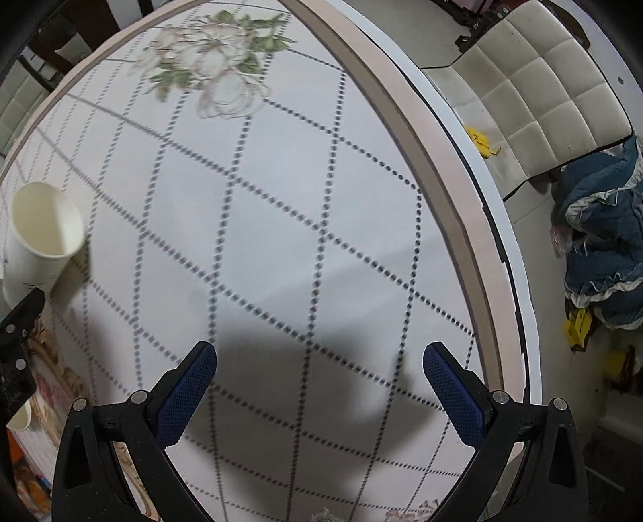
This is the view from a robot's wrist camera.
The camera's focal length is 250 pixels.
The camera is separated from point (185, 308) by 5.2 inches.
The camera depth at point (113, 241) is 5.0 inches.
From the viewpoint of this photo, point (295, 185) is 5.4 inches away.
From the lens, point (445, 180) is about 5.7 inches away.
Measured from the camera, point (145, 366) is 5.1 inches away.
The actual distance between point (513, 384) and point (185, 308) is close to 10.6 inches.
Seen from the camera, point (513, 384) lies at a depth of 6.1 inches.
The camera sees point (196, 257) at a depth of 5.2 inches.
